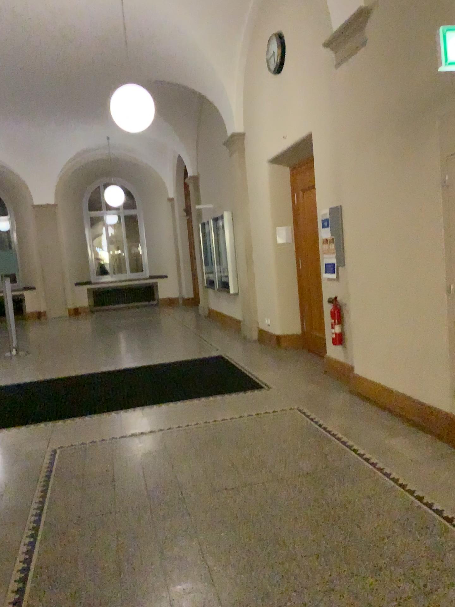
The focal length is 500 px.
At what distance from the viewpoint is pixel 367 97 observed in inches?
161

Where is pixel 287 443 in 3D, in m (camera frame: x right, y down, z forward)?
(0.44, 1.08, 3.72)

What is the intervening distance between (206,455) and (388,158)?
103 inches

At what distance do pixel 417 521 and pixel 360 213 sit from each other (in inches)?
105

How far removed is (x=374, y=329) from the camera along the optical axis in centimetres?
441

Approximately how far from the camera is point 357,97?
424 centimetres

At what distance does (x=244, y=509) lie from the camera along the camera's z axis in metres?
2.80

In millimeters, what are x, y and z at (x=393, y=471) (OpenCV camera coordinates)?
(1031, 1080, 3117)

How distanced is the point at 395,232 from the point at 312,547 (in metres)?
2.44

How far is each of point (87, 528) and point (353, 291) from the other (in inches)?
120

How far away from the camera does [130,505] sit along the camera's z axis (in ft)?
9.69

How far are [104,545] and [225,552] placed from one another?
63 cm

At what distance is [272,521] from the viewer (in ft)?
8.69

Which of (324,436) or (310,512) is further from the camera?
(324,436)

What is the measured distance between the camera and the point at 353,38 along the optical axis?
13.8ft

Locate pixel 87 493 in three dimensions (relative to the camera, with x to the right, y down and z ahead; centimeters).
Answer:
(-87, 122, 315)

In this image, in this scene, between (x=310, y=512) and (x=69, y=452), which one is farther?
(x=69, y=452)

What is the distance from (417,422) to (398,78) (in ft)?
8.33

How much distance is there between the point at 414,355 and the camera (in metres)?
3.84

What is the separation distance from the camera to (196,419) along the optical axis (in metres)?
4.42
